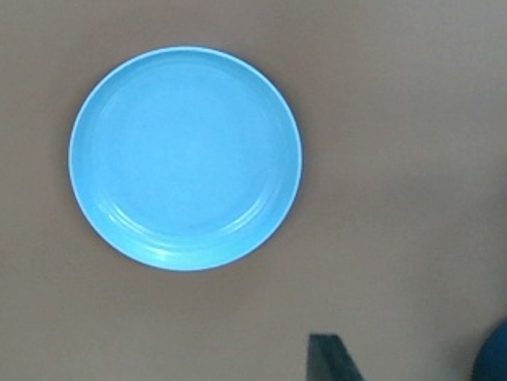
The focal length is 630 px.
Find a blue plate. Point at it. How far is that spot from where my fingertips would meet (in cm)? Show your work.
Where the fingertips would meet: pixel (128, 349), depth ≈ 16.4 cm
Blue plate: pixel (186, 153), depth ≈ 55.6 cm
Ahead = object depth - fingertip depth = 55.6 - 16.4 = 39.2 cm
Right of the fingertips ≈ 2.5 cm
Down from the fingertips ≈ -3.0 cm
Straight-line distance = √(ahead² + right² + down²) = √(39.2² + 2.5² + (-3.0)²) = 39.4 cm
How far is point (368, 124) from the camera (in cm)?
55.2
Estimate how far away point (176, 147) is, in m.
0.56
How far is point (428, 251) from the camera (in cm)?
57.6
